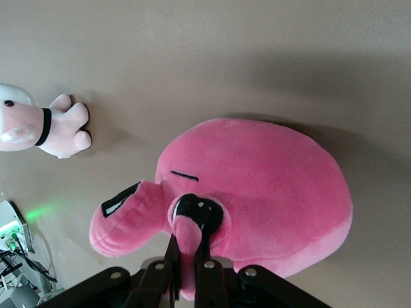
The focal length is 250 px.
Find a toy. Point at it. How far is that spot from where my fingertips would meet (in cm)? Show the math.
Where the fingertips would meet: at (190, 245), depth ~ 16.4 cm
Toy: at (269, 186), depth ~ 19.5 cm
Ahead = object depth - fingertip depth = 19.5 - 16.4 = 3.1 cm
Right of the fingertips ~ 6.0 cm
Down from the fingertips ~ -3.5 cm
Total distance = sqrt(ahead**2 + right**2 + down**2) = sqrt(3.1**2 + 6.0**2 + (-3.5)**2) = 7.6 cm
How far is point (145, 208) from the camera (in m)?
0.20
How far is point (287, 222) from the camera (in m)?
0.19
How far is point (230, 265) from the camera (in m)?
0.12
